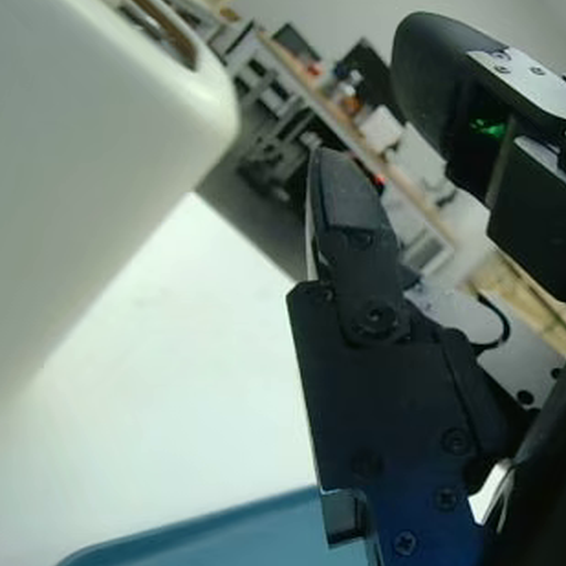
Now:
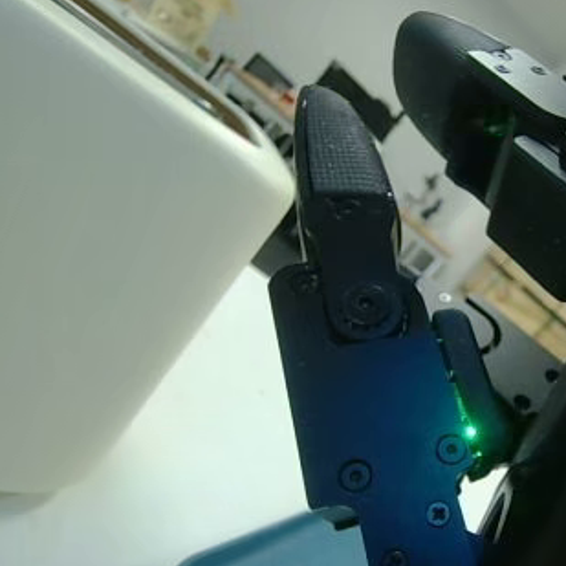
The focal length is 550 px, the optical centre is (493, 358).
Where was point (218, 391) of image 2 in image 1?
[165, 363]
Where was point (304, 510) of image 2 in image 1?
[239, 503]
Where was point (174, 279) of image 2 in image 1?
[79, 229]
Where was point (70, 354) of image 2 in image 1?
out of view
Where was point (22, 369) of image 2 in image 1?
out of view
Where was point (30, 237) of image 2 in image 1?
out of view
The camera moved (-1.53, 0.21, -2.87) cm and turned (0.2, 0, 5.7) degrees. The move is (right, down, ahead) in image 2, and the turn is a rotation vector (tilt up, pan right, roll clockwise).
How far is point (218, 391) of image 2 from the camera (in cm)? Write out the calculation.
Same point in image 1: (165, 363)
Lens distortion: small
With the camera's turn undone = (165, 363) rotated by (-0.2, 0, -5.7) degrees = (167, 397)
Parallax in x = 167 - 218 = -51 px
Pixels from centre = 167 - 493 = -326 px
Depth = (focal length * move right - pixels from centre * move ahead) / parallax = (550 * (-1.53) - (-326) * (-2.87)) / (-51) = (-841.5 - 935.62) / (-51) = -1777.12 / (-51) = 34.8 cm
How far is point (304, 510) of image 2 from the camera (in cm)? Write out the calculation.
Same point in image 1: (239, 503)
Lens distortion: small
With the camera's turn undone = (239, 503) rotated by (-0.2, 0, -5.7) degrees = (255, 530)
Parallax in x = 255 - 304 = -49 px
Pixels from centre = 255 - 493 = -238 px
Depth = (focal length * move right - pixels from centre * move ahead) / parallax = (550 * (-1.53) - (-238) * (-2.87)) / (-49) = (-841.5 - 683.06) / (-49) = -1524.56 / (-49) = 31.1 cm
